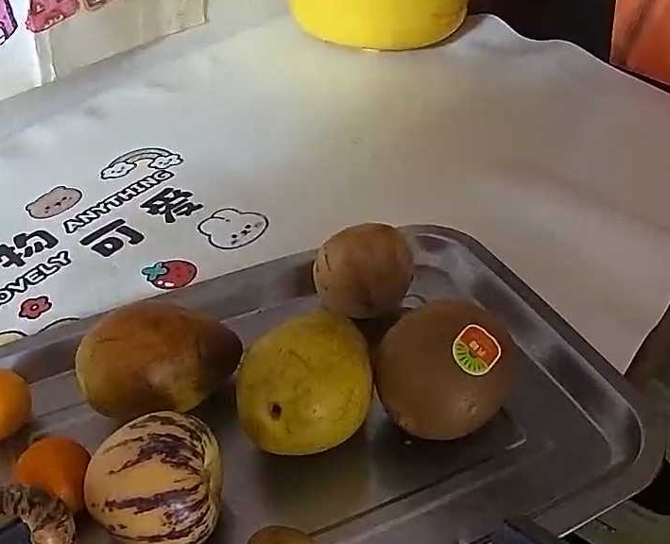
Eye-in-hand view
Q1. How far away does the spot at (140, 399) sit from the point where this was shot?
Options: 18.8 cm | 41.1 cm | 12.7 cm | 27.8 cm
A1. 27.8 cm

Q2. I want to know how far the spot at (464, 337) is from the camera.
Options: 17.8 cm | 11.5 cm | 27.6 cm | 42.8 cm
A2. 27.6 cm

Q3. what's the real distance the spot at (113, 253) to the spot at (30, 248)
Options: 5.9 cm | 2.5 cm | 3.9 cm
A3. 5.9 cm

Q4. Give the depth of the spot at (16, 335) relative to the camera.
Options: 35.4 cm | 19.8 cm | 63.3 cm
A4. 35.4 cm

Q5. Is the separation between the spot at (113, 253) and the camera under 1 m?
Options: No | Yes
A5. Yes

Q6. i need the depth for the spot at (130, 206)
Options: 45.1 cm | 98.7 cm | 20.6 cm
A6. 45.1 cm

